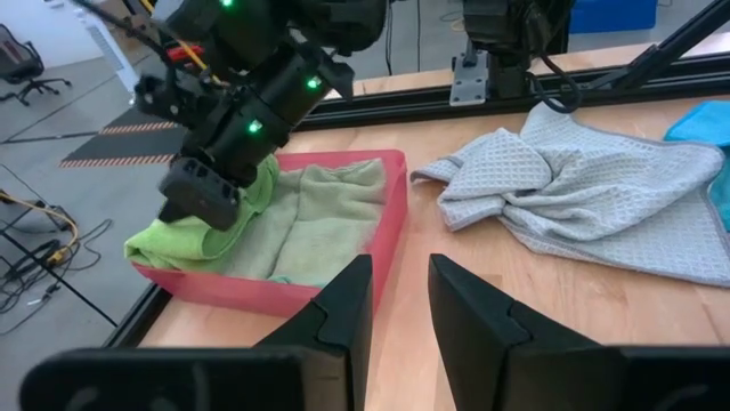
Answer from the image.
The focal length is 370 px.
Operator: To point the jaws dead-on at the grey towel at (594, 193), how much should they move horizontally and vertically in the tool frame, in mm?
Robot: Go 198 mm right and 47 mm down.
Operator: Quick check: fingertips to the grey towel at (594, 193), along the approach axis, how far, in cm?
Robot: About 22.7 cm along the axis.
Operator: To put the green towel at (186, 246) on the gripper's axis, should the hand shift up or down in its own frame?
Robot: Move down.
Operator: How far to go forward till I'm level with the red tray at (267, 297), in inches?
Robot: About 7.4 in along the axis.
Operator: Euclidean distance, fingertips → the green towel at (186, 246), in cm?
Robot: Approximately 31.5 cm.
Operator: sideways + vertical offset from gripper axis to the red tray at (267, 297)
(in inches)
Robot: The gripper should go 4.0 in left and 5.2 in down.
